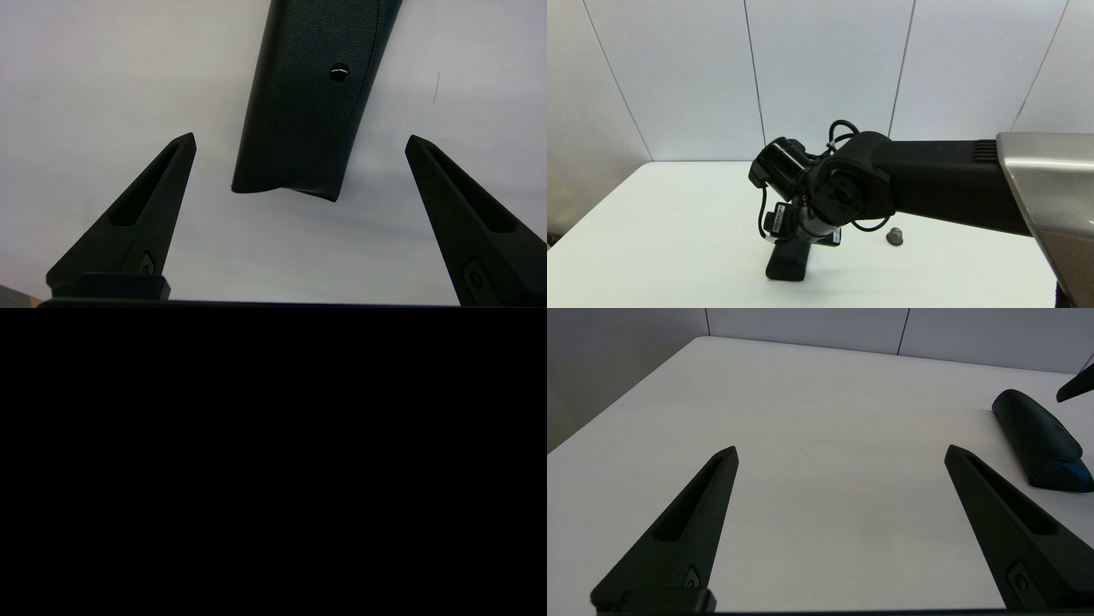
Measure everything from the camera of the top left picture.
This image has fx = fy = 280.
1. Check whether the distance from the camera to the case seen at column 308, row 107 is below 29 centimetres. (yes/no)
Yes
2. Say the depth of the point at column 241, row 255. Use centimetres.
24.3 centimetres
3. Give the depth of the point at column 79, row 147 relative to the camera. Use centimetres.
27.4 centimetres
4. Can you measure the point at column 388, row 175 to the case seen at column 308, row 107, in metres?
0.081 metres
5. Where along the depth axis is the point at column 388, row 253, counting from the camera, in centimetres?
20.4 centimetres
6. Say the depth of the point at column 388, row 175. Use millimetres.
193 millimetres
